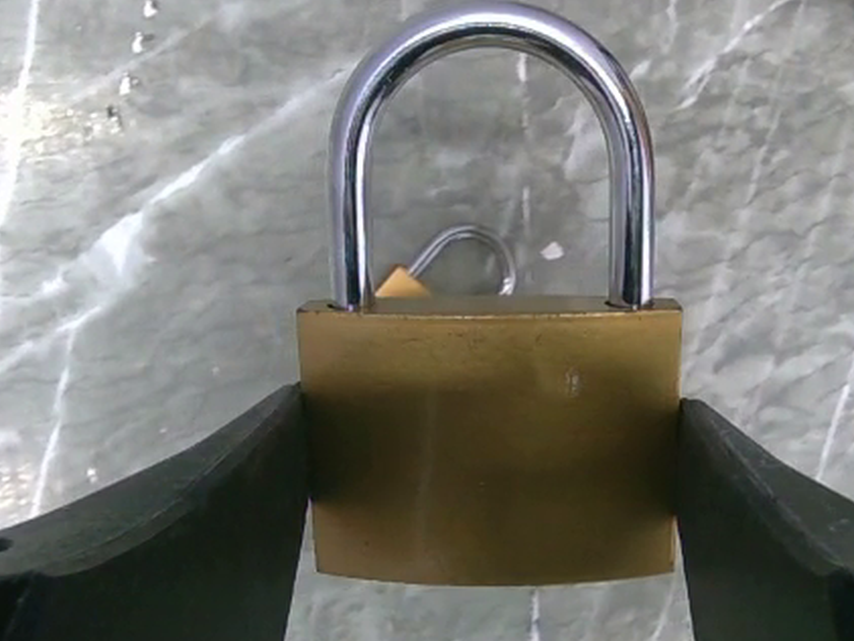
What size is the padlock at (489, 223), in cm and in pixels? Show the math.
Physical span ~ 9.9 cm
Opposite edges: (489, 3), (489, 585)
Span in the image = 585 - 3 = 582 px
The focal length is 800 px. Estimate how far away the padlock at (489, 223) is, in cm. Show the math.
Depth = focal length * physical span / span in the image = 800 * 9.9 / 582 = 13.6 cm
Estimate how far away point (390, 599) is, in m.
0.244
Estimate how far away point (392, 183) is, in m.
0.227
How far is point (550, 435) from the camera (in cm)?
13.5
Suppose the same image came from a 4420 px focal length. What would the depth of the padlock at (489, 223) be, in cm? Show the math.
Depth = focal length * physical span / span in the image = 4420 * 9.9 / 582 = 75.2 cm
